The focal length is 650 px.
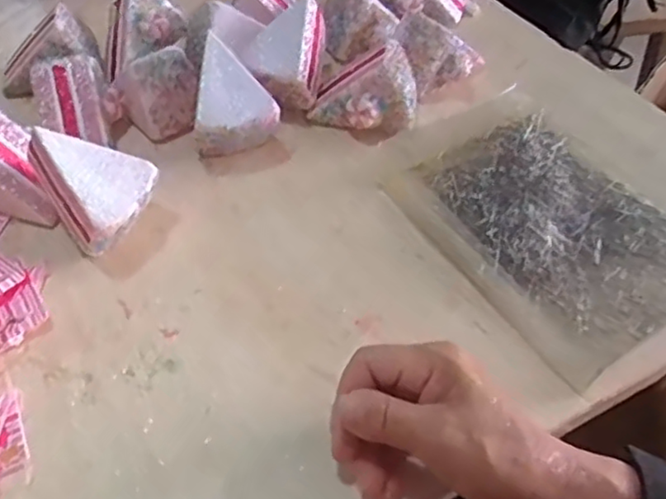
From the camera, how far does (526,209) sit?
0.483 m

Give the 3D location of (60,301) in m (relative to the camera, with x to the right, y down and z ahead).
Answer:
(-0.184, 0.035, 0.423)

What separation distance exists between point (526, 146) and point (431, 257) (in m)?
0.132

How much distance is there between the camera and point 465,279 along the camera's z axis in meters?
0.457

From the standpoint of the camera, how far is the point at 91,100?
496mm

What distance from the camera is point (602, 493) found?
32.6cm

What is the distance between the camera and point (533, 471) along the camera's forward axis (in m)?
0.322

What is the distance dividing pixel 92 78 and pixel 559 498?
0.426 m

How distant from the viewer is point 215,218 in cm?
47.7

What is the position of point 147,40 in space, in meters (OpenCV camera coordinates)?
(-0.165, -0.186, 0.546)

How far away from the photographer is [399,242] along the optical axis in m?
0.477

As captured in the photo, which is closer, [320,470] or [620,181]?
[320,470]

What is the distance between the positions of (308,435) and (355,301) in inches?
3.85

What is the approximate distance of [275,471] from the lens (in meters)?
0.369

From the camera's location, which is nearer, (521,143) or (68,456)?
(68,456)

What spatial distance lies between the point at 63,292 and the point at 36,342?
4.0cm

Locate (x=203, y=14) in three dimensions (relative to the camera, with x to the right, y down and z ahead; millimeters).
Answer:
(-112, -204, 535)

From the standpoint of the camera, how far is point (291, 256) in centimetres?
46.1

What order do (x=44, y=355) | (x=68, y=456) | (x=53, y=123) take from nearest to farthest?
(x=68, y=456)
(x=44, y=355)
(x=53, y=123)

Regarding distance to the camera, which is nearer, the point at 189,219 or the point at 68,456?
the point at 68,456

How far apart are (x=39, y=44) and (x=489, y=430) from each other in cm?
47.6

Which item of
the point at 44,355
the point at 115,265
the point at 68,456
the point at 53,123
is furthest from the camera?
the point at 53,123

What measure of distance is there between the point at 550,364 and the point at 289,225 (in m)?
0.194
